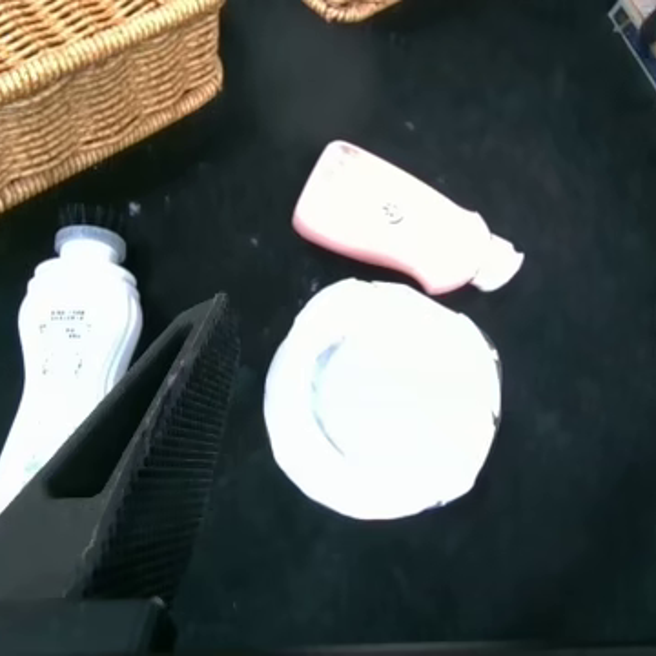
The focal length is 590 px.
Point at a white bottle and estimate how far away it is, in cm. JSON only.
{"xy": [79, 308], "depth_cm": 21.7}
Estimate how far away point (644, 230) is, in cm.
36.9
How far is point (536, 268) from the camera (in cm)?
33.3
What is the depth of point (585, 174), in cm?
37.1
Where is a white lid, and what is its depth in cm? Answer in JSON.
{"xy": [500, 265], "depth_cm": 30.2}
